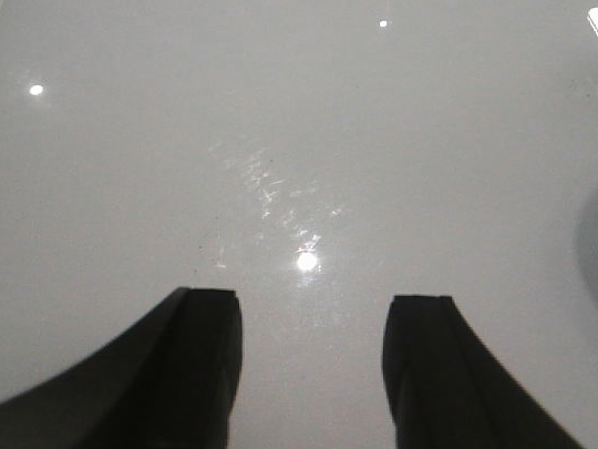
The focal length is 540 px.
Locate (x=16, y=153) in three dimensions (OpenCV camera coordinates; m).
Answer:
(-0.264, -0.066, 0.517)

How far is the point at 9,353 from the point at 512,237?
1.216ft

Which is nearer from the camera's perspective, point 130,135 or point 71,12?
point 130,135

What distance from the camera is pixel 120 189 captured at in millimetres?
474

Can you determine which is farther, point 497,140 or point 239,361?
point 497,140

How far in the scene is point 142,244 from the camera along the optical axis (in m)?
0.437

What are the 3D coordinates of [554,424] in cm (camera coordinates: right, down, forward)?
(3.6, 2.8, 7.7)

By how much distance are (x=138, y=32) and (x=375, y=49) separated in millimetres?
265

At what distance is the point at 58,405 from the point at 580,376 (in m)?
0.338

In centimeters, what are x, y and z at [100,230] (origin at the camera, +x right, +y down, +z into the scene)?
(-16.2, 0.4, 45.2)

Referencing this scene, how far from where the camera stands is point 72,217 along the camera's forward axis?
1.519 ft

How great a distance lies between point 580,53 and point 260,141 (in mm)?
303

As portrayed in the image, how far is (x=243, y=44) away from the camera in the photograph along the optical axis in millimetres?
563

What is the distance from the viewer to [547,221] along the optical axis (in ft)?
1.303

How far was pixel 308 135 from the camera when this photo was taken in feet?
1.570

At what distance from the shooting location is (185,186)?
46.5 centimetres

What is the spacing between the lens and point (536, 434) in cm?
7.5

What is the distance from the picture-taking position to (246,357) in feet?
1.220

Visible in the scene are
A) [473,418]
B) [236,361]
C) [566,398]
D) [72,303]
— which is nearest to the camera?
[473,418]

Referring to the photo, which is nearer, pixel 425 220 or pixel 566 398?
pixel 566 398

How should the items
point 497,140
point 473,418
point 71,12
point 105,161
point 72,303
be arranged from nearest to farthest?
point 473,418 < point 72,303 < point 497,140 < point 105,161 < point 71,12

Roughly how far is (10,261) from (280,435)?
0.263m
